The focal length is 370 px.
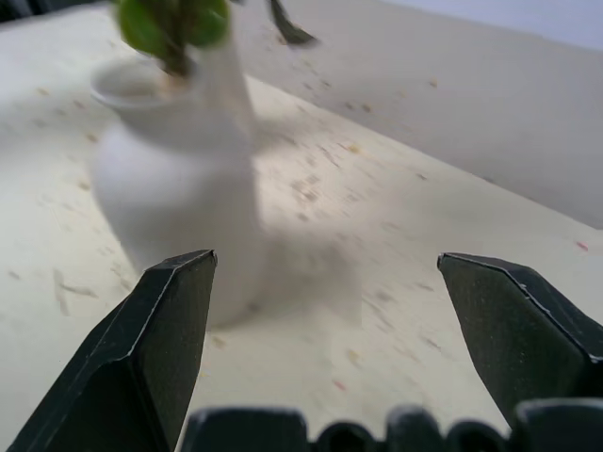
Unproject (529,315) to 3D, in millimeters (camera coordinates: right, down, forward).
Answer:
(43, 16, 68)

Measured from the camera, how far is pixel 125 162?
156 millimetres

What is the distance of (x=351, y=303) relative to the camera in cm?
24.1

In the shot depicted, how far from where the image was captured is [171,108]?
0.145 m

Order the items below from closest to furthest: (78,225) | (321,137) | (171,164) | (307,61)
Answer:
1. (171,164)
2. (78,225)
3. (321,137)
4. (307,61)

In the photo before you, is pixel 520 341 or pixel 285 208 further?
pixel 285 208

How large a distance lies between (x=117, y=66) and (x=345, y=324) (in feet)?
0.603

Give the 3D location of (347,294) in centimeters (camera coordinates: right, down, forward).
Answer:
(3.3, 4.5, 24.7)

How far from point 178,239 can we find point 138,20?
0.292 feet

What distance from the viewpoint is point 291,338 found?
0.730 feet

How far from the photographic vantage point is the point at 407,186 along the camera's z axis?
0.331 metres

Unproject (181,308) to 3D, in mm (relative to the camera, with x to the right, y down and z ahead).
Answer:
(-24, 17, 76)

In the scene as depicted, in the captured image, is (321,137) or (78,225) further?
(321,137)

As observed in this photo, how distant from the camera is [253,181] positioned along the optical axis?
192mm

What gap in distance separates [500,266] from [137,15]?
14.9 cm

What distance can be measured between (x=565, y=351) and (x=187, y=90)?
0.147 meters

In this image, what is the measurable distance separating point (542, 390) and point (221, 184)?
0.446 feet

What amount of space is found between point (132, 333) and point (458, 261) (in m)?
0.077

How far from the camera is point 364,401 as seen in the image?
0.197 meters

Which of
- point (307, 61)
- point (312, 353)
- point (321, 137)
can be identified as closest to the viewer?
point (312, 353)

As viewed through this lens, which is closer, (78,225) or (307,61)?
(78,225)

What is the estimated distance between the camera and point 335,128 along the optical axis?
1.297 ft

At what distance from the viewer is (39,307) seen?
23.6 centimetres
